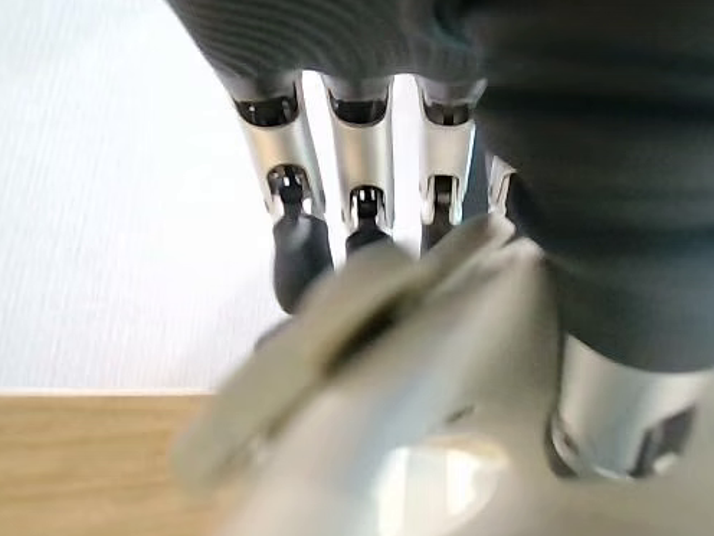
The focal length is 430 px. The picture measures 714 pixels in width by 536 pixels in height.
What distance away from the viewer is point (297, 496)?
79 mm

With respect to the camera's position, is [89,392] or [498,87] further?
[89,392]

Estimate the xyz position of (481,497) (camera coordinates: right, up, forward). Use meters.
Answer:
(0.024, -0.045, 0.081)

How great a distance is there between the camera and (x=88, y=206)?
121 mm

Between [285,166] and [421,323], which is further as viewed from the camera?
[285,166]

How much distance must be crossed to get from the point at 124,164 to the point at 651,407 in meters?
0.136

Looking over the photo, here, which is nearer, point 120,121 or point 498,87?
point 498,87

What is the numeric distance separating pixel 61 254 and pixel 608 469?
0.127 m

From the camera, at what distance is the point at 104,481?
0.095m

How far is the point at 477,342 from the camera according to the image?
0.257ft

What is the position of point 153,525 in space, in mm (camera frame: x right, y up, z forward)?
(-42, -54, 96)

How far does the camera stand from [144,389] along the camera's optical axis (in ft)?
0.382

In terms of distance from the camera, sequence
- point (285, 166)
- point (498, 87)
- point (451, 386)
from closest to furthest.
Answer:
1. point (498, 87)
2. point (451, 386)
3. point (285, 166)

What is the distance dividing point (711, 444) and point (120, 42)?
171mm

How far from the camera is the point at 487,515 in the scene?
0.079 metres

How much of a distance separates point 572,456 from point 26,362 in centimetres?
11.6

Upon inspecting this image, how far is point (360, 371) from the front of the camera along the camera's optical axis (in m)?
0.083

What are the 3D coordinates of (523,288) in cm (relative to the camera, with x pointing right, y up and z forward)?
(2.9, -0.4, 7.4)

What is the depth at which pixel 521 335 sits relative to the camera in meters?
0.075

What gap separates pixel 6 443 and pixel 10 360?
0.021m

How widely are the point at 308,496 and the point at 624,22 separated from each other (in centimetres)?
8.2

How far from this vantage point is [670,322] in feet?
0.156

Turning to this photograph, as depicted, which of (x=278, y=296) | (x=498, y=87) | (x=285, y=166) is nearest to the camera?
(x=498, y=87)
